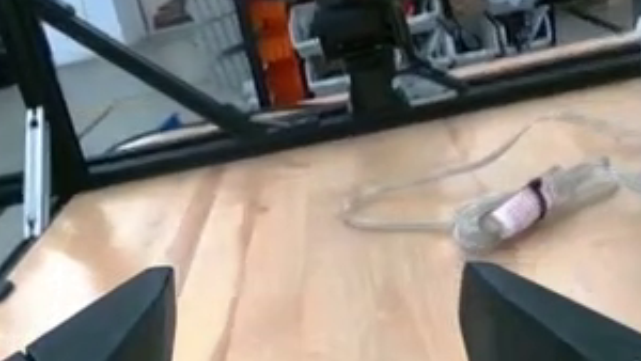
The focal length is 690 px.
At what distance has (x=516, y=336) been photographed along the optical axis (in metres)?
0.091

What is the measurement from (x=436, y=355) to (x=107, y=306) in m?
0.338

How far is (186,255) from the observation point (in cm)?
59.3

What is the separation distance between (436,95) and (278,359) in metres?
0.452

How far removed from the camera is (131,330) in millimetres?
79

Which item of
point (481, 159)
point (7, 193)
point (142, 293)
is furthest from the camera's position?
point (7, 193)

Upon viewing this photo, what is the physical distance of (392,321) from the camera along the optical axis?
44.1 centimetres

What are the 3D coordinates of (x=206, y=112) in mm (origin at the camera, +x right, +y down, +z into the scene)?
(-132, -78, 782)

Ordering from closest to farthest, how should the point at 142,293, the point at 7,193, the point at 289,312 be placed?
the point at 142,293 < the point at 289,312 < the point at 7,193

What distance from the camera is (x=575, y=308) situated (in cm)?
9.1

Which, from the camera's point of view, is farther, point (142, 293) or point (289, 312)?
point (289, 312)

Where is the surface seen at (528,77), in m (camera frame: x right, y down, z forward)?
(0.227, -0.114, 0.792)

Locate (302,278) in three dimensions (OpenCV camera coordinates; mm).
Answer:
(-15, 72, 512)

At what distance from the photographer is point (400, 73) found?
2.588ft

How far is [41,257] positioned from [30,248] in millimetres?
41

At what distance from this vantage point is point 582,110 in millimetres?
712

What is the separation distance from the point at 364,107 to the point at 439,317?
0.386 metres

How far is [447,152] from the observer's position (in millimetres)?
688

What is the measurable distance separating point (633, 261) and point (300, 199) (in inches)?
11.81

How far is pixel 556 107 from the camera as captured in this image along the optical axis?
73.8cm

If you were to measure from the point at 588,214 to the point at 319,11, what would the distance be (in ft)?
1.131

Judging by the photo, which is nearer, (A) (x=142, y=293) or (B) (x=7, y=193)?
(A) (x=142, y=293)

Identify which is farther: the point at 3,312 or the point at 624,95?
the point at 624,95
